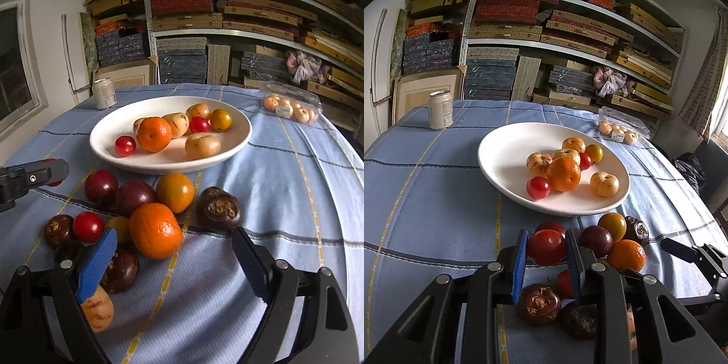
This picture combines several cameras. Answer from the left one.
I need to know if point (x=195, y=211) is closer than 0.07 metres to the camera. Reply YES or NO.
NO

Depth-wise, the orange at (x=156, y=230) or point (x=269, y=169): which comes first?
the orange at (x=156, y=230)

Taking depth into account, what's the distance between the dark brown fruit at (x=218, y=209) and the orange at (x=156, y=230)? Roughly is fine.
6 centimetres

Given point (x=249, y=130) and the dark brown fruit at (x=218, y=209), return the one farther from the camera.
point (x=249, y=130)

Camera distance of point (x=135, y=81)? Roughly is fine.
119 centimetres

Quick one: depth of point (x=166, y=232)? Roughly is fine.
12 centimetres

